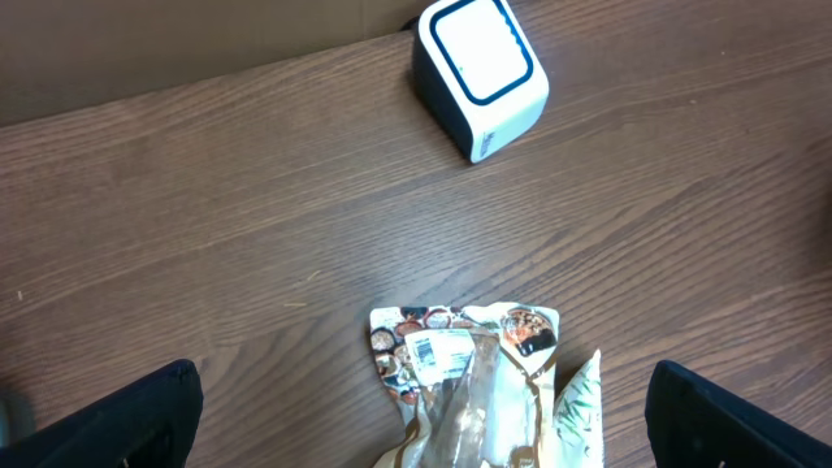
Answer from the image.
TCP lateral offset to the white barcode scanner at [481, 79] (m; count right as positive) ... 0.053
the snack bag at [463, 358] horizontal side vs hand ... right
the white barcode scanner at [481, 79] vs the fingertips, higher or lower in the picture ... higher
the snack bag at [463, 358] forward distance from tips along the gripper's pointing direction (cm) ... 17.1
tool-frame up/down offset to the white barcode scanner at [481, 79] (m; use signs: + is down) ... -0.034
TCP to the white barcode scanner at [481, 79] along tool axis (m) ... 0.301
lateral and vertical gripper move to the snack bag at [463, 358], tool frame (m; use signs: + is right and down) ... [0.034, 0.148]
